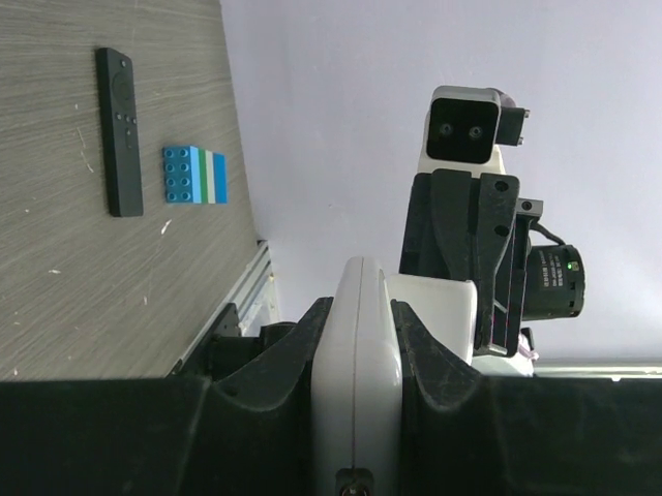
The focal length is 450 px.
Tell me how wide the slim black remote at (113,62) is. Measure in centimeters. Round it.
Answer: 3 cm
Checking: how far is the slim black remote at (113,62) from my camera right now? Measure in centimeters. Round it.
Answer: 40 cm
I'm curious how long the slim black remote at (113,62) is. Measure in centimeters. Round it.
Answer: 15 cm
